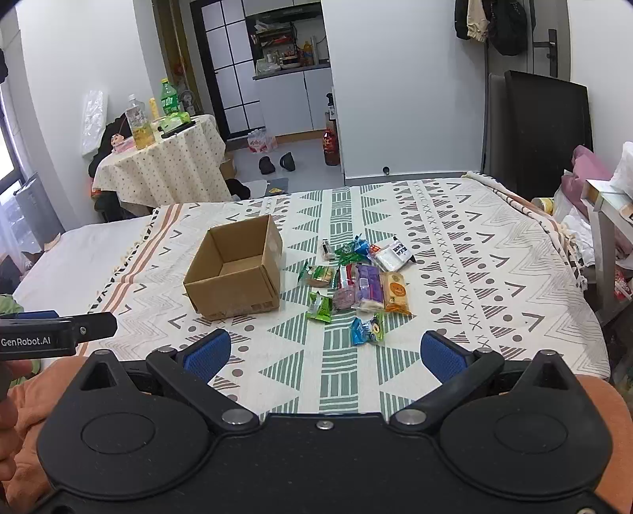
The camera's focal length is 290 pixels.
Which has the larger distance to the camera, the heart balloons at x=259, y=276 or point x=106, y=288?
Heart balloons not found

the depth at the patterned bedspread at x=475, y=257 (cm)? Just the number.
54.7

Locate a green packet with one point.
x=321, y=308

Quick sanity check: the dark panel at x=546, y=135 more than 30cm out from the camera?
Yes

